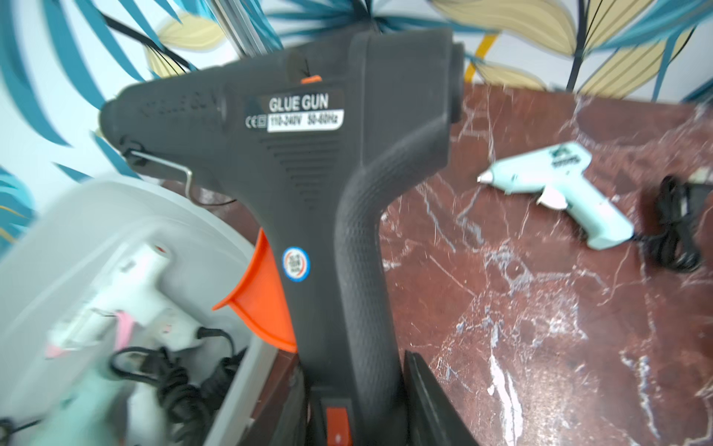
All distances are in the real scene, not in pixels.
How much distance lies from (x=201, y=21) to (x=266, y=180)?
0.531 metres

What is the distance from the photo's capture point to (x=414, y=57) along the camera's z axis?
66 millimetres

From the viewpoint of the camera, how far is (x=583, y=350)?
0.231m

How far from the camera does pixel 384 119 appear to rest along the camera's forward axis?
67 mm

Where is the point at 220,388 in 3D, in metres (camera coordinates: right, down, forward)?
(-0.132, 0.152, 0.242)

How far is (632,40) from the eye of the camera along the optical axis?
0.303 m

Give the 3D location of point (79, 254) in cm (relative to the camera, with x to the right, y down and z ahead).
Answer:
(-35.8, 3.9, 32.2)

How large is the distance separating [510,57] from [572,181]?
21.4 centimetres

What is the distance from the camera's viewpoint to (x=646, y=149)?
0.285 m

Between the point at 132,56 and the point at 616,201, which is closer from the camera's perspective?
the point at 616,201

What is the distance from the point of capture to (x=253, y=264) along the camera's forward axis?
0.308ft

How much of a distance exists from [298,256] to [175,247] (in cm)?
35.0

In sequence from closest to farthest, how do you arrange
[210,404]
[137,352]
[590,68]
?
[210,404] → [137,352] → [590,68]

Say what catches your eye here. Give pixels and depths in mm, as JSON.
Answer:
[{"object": "box", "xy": [96, 216], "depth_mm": 318}, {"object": "gun", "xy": [347, 154], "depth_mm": 69}]

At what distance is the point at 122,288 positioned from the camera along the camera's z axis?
11.61 inches

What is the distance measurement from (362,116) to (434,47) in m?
0.025

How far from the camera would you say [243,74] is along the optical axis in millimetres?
85

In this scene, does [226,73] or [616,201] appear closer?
[226,73]
